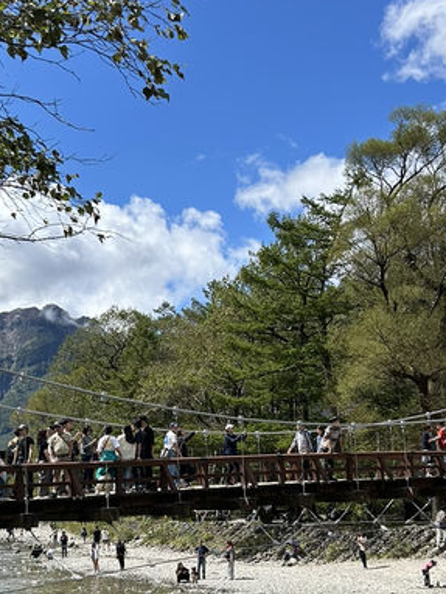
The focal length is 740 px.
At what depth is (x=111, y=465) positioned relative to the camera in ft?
50.2

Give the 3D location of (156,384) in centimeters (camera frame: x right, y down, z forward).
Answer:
(-418, 551, 4530)

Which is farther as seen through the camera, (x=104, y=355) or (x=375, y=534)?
(x=104, y=355)

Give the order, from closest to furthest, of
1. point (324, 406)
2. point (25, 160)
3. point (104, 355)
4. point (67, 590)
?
point (25, 160)
point (67, 590)
point (324, 406)
point (104, 355)

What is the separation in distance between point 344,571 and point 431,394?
8123 mm

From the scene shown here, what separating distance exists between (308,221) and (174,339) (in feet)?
52.1

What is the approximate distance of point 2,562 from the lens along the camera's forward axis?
40.8 metres

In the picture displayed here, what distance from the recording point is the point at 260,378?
3619 cm

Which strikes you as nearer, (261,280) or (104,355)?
(261,280)

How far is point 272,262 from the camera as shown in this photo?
37.3 meters

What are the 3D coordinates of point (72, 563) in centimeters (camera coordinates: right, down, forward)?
(-811, 1434, 3799)

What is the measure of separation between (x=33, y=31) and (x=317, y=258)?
32.1 metres

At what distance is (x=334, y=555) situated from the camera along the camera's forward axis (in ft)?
106

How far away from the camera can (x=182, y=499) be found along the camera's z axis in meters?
16.9

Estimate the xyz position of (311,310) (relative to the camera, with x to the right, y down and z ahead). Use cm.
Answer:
(429, 74, 3679)

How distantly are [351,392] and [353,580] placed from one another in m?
7.83

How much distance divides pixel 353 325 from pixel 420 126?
30.4 ft

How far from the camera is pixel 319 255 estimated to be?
37.5 metres

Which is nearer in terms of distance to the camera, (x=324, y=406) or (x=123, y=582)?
(x=123, y=582)

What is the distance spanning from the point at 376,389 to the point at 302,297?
7422 millimetres

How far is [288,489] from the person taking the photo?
19.0 m

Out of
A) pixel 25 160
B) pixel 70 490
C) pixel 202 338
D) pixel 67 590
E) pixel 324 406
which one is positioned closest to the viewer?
pixel 25 160

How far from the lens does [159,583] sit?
96.5 ft
